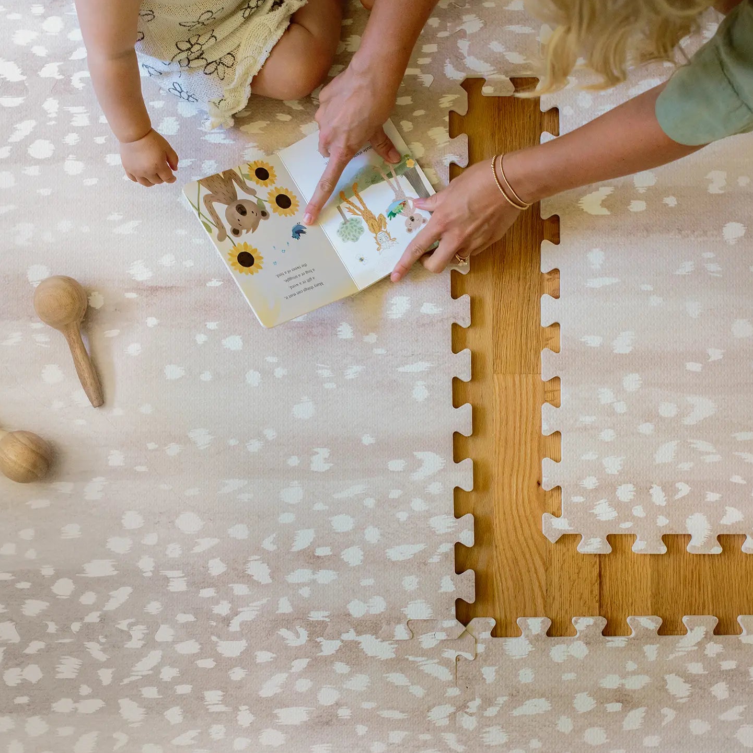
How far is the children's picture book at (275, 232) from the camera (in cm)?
93.5
